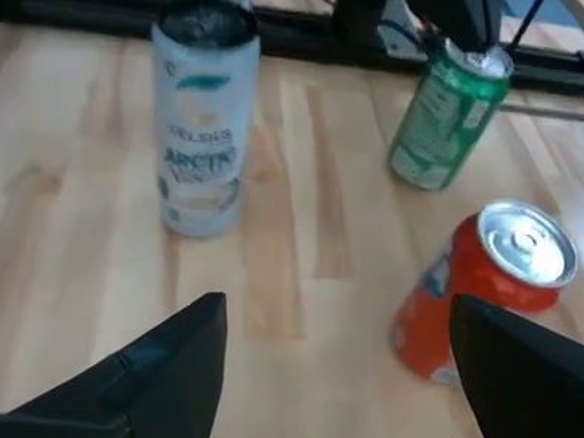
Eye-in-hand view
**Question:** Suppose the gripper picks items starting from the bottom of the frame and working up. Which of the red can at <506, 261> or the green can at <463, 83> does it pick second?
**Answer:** The green can.

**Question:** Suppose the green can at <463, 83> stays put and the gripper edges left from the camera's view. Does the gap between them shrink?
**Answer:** No.

